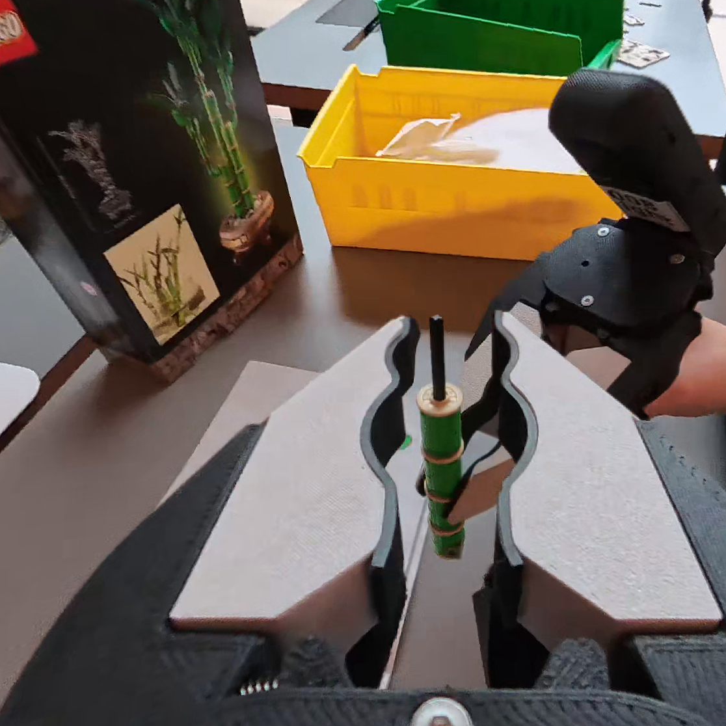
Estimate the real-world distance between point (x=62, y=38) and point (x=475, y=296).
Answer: Approx. 0.328 metres.
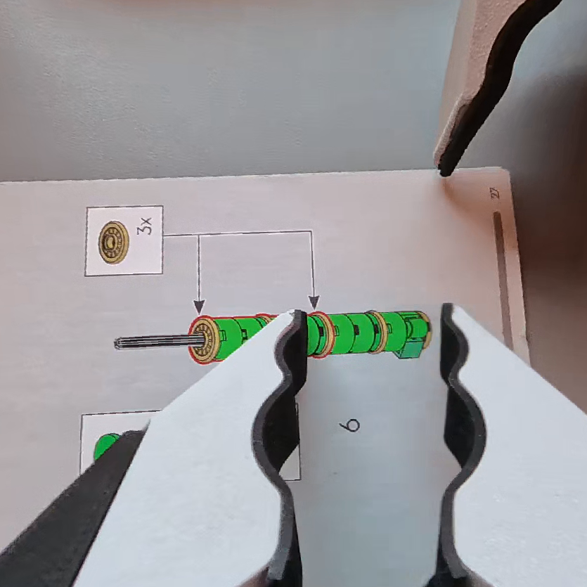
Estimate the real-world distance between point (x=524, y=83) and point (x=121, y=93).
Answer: Approx. 0.121 metres.
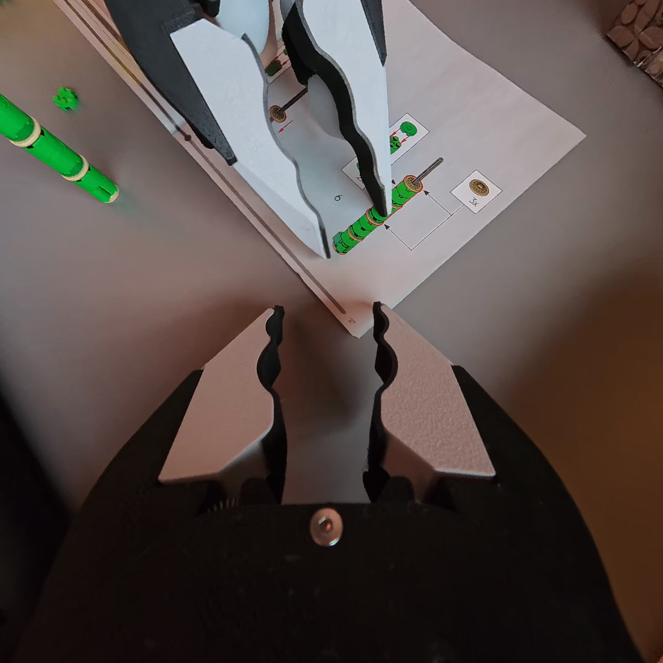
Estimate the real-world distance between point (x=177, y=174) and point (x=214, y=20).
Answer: Approx. 0.101 metres.
